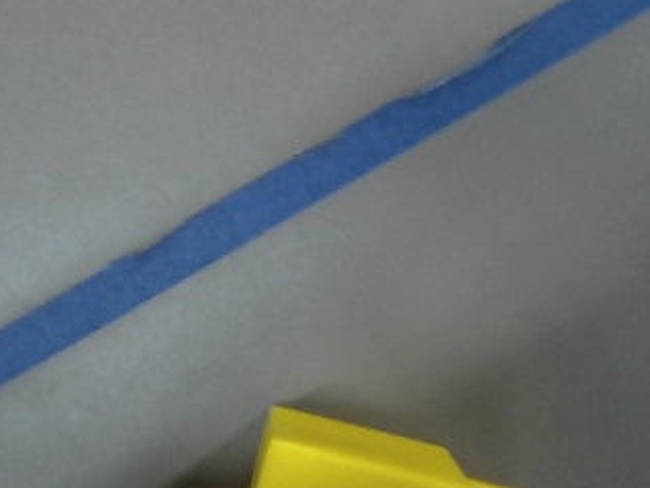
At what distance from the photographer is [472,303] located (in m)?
0.194

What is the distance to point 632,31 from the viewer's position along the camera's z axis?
194mm

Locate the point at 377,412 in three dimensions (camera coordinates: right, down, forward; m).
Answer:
(0.011, 0.035, 0.194)

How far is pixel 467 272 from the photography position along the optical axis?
0.194m

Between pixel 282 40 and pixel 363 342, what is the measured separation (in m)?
0.063

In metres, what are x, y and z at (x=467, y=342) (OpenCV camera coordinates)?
(0.029, 0.020, 0.194)

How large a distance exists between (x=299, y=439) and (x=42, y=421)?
0.058 metres

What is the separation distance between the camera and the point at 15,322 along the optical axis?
191 millimetres

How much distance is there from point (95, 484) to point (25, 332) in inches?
1.33

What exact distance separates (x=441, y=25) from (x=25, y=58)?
83mm

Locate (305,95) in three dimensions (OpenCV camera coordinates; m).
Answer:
(-0.004, -0.030, 0.192)

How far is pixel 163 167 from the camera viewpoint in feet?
0.629

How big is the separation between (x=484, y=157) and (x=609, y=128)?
0.087 ft

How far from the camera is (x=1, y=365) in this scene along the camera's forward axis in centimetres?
19.1

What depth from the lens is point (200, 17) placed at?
191 mm

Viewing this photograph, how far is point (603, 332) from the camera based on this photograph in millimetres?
195

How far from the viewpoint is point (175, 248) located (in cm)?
19.2
